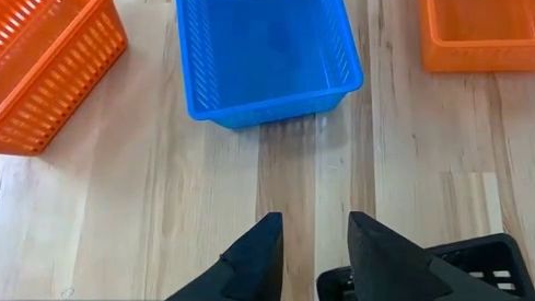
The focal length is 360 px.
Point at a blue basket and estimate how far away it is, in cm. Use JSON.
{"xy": [270, 61], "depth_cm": 30.1}
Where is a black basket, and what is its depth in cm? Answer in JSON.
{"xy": [487, 256], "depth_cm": 20.6}
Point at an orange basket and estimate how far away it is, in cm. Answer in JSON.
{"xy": [30, 35], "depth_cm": 32.2}
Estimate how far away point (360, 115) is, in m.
0.282
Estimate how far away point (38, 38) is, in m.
0.320
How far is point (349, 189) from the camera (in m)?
0.266
